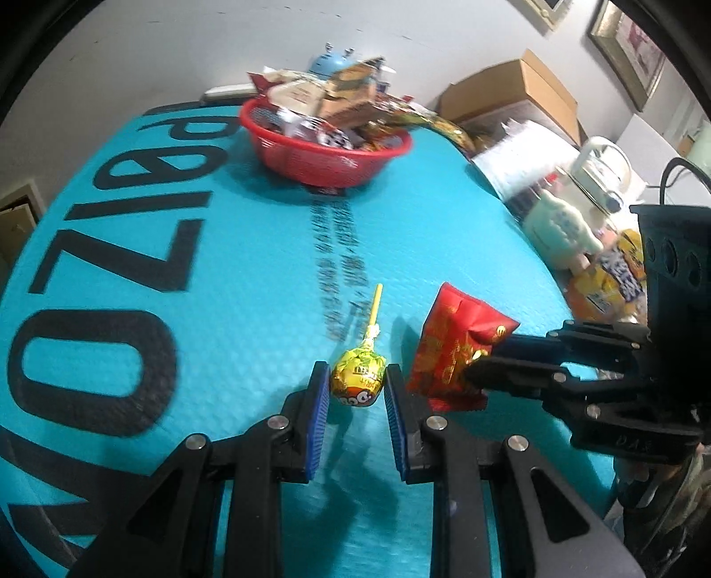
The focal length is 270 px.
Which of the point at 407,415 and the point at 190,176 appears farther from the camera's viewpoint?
the point at 190,176

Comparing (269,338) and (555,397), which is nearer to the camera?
(555,397)

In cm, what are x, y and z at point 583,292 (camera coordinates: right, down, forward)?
(27.1, -0.9, 23.8)

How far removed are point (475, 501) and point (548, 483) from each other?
23 mm

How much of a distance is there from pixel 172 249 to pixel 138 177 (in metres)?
0.13

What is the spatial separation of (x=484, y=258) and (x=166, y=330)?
0.27 m

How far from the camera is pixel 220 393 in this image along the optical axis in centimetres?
12.7

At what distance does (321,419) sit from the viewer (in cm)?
9.2

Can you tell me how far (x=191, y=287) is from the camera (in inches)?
6.11

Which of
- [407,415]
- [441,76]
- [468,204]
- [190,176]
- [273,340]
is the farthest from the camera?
[441,76]

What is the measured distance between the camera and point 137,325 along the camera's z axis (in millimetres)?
130

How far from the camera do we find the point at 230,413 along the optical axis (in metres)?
0.12

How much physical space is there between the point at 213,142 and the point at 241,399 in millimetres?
293

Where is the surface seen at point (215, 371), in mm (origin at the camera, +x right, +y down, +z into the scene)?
(-76, 39, 133)

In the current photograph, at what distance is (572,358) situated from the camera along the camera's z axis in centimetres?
12.8

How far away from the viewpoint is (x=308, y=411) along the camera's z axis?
84 millimetres

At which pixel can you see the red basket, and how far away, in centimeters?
(325,166), 20.4 centimeters

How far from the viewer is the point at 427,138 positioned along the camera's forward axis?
39.6 centimetres
